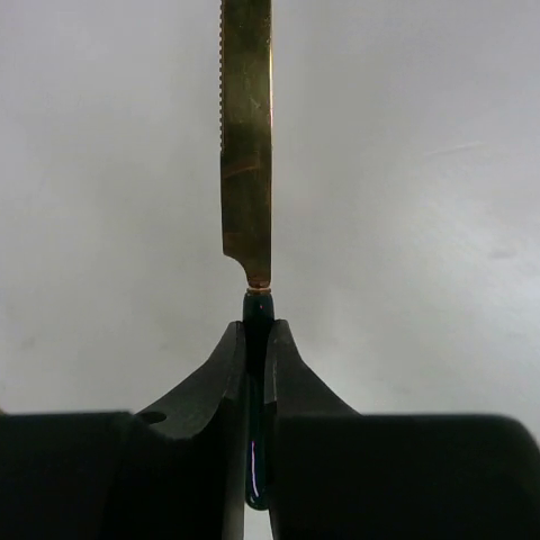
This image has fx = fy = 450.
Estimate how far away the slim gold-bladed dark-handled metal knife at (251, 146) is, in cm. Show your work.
Real size ~ 1.4 cm
Edges: (221, 146), (271, 146)
Size in the image = 271 - 221 = 50 px
Depth = focal length * real size / size in the image = 450 * 1.4 / 50 = 12.6 cm
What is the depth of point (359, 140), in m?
0.230
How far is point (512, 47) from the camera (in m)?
0.215
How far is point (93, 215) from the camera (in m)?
0.256
